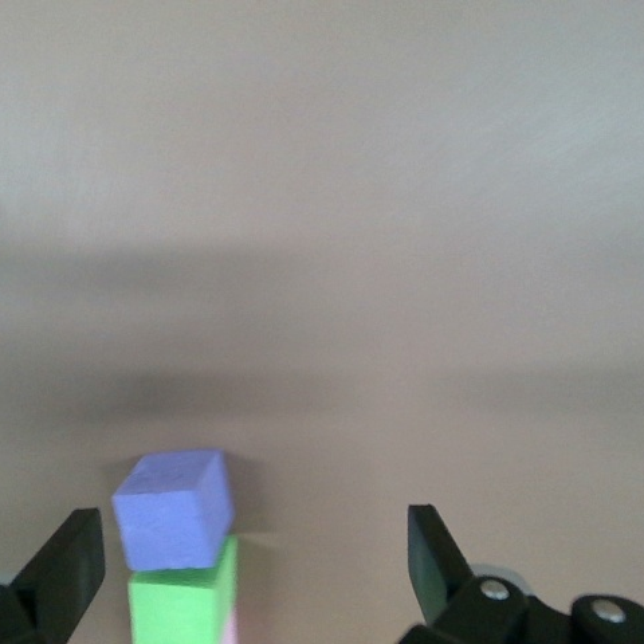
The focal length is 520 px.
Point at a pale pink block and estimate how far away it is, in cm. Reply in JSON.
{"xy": [232, 620], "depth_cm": 41.6}
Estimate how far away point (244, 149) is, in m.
0.336
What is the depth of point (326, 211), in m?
0.339
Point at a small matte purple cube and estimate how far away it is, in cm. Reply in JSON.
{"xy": [173, 502], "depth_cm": 33.1}
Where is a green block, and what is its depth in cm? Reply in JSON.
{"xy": [179, 607], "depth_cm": 35.5}
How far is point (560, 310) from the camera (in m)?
0.336
